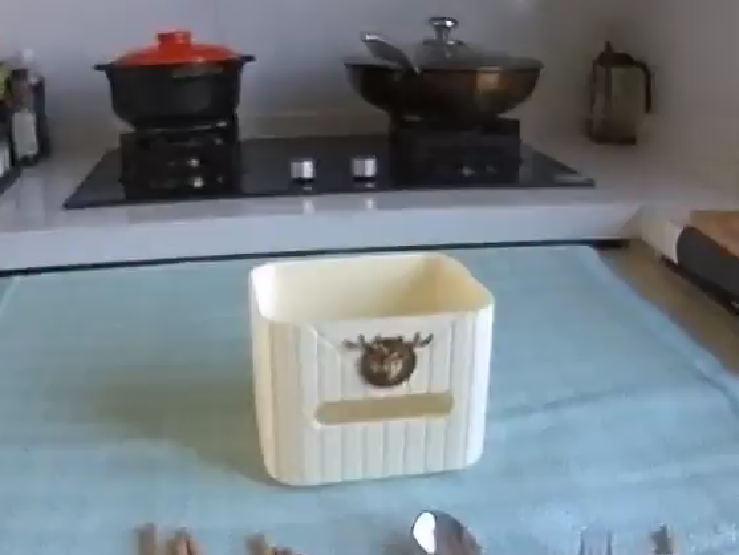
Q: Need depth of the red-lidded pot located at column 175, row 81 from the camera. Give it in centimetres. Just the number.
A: 116.4
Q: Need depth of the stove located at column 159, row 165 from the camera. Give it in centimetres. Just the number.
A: 120.7
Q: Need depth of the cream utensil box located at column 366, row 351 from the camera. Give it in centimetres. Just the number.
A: 52.7
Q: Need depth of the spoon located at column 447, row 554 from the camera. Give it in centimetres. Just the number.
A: 46.2
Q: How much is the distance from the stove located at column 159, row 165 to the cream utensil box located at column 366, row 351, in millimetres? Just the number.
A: 762
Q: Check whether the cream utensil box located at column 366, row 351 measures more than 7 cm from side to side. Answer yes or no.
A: Yes.
